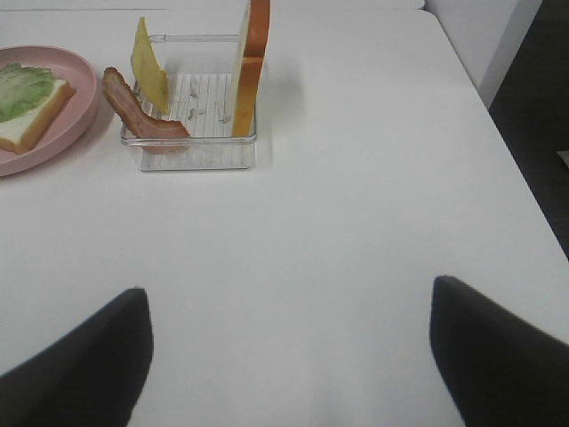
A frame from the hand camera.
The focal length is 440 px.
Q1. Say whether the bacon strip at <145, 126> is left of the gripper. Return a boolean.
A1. true

